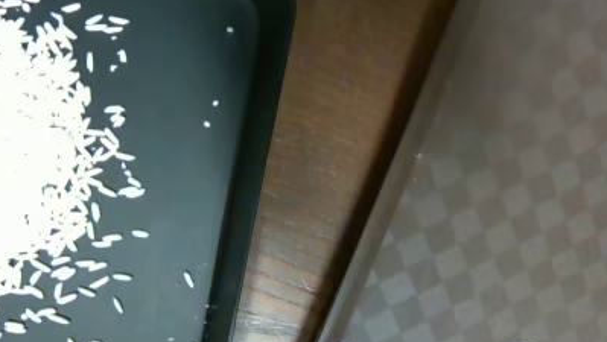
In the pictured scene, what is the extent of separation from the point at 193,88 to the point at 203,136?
0.02m

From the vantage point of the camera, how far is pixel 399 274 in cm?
20.1

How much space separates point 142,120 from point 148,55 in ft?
0.08

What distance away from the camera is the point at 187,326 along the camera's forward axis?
0.19 meters

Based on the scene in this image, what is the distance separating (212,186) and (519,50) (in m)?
0.14

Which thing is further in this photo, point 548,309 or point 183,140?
point 548,309

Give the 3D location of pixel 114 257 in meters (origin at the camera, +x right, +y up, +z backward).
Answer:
(-0.068, -0.032, -0.188)

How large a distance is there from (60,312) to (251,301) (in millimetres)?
69

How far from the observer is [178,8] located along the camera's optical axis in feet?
0.60

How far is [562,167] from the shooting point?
0.20m

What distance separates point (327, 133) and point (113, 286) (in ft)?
0.32

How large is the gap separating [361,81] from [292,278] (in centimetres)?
8.3

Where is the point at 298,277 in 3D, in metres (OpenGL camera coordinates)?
(-0.001, -0.043, -0.198)

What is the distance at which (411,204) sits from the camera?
0.20 metres

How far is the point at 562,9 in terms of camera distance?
0.20m

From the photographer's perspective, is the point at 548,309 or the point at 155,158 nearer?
the point at 155,158

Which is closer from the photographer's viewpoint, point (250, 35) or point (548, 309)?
point (250, 35)

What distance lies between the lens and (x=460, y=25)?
0.19 meters

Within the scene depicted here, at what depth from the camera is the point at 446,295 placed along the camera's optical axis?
204 millimetres

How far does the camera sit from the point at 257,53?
0.19 meters

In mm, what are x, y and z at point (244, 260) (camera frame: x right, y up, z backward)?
(-22, -35, -194)
